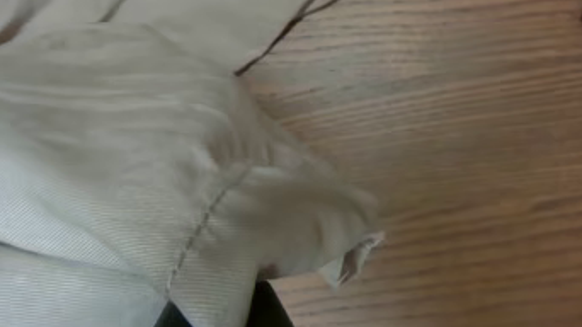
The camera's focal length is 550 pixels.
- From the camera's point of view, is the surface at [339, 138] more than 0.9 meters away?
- no
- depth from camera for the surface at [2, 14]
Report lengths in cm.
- about 38.6 centimeters
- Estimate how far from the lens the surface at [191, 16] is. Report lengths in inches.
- about 15.7 inches
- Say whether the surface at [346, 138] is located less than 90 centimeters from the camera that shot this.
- yes
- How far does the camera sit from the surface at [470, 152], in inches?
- about 15.4 inches
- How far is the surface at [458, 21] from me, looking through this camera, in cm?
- about 38.6 centimeters
